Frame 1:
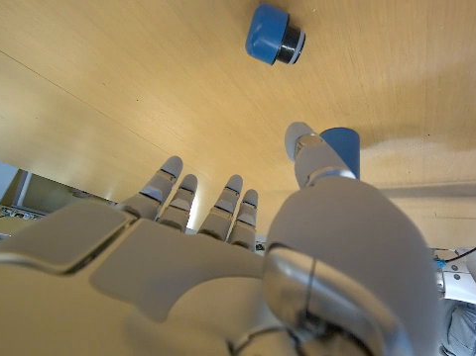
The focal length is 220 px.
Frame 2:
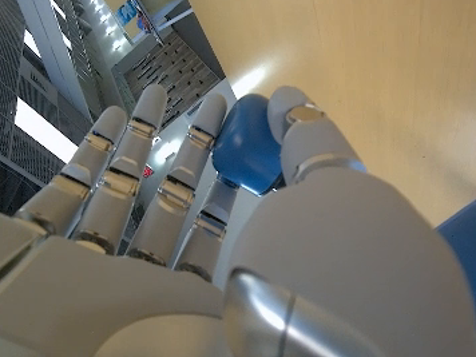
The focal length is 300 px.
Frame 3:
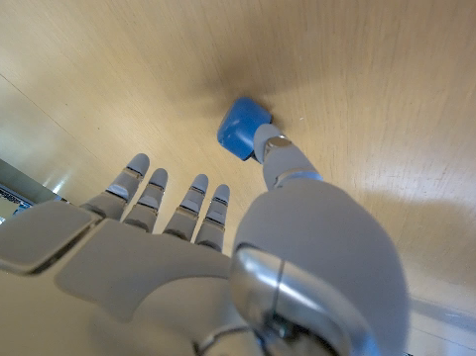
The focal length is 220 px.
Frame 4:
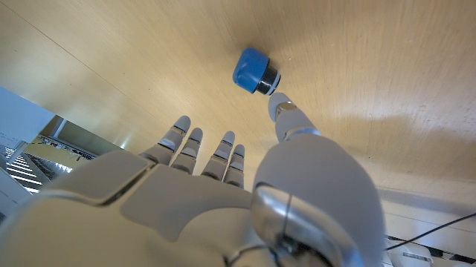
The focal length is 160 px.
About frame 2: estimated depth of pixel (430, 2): 13.7 in
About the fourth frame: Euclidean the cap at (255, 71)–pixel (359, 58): 4.3 in
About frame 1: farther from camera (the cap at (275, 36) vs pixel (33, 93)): pixel (33, 93)
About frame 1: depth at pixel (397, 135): 13.5 in
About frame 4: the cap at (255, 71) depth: 7.3 in
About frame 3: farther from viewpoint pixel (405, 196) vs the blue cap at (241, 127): pixel (405, 196)
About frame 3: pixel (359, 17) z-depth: 5.1 in
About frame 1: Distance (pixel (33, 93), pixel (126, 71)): 9.9 in
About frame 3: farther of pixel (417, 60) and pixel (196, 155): pixel (196, 155)
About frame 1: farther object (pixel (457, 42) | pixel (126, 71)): pixel (126, 71)
